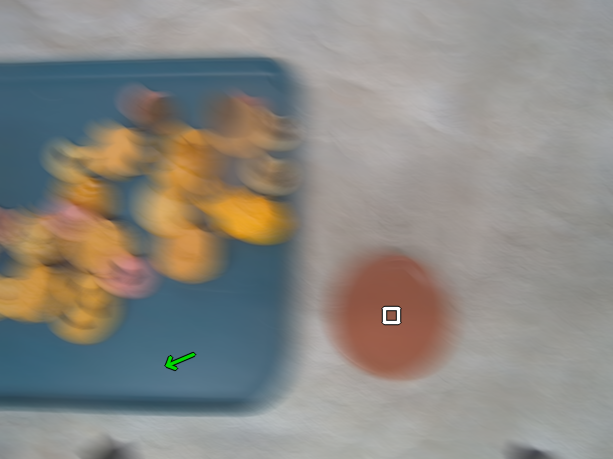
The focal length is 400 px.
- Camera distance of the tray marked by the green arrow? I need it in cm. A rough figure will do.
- 30cm
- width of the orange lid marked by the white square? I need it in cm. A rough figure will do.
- 8cm
